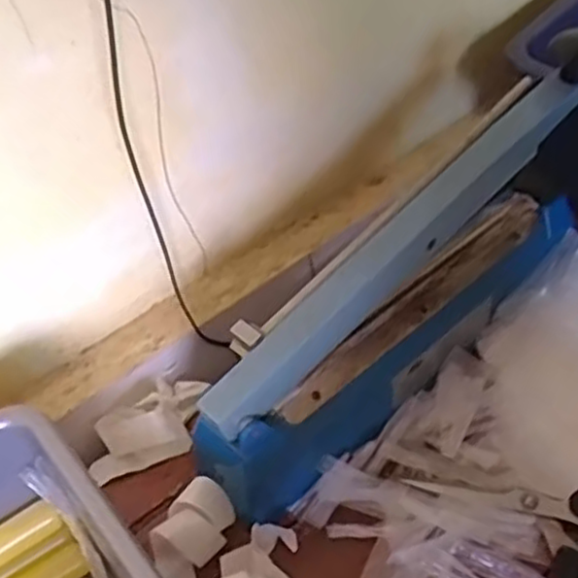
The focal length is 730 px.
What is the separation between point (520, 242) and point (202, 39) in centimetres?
30.5

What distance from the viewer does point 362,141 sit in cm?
78.9

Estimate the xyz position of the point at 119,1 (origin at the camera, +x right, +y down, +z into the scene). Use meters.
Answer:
(-0.110, -0.183, 0.524)

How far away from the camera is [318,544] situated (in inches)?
20.49

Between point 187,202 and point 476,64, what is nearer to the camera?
point 187,202

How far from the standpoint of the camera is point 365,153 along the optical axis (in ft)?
2.587

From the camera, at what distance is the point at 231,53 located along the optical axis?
64.3 cm

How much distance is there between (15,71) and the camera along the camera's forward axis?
502 millimetres

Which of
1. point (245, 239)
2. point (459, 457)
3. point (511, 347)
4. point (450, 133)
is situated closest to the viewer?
point (459, 457)

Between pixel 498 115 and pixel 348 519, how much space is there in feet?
1.094

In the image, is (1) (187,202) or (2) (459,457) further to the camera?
(1) (187,202)

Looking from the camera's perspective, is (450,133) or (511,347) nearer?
(511,347)

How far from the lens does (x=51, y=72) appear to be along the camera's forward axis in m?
0.514

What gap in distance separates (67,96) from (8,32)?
5.4 cm

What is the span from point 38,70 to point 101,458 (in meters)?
0.288

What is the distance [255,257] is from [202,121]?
5.24 inches

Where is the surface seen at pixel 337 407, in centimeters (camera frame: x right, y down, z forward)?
(3.8, 9.2, 54.6)

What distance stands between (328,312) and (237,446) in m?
0.123

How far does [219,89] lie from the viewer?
24.88 inches

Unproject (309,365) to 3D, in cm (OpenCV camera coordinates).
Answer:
(1.6, 5.8, 52.9)

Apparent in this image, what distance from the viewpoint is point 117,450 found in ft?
1.933

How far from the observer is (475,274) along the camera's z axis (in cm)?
61.4

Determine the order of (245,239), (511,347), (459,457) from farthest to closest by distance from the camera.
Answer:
(245,239)
(511,347)
(459,457)
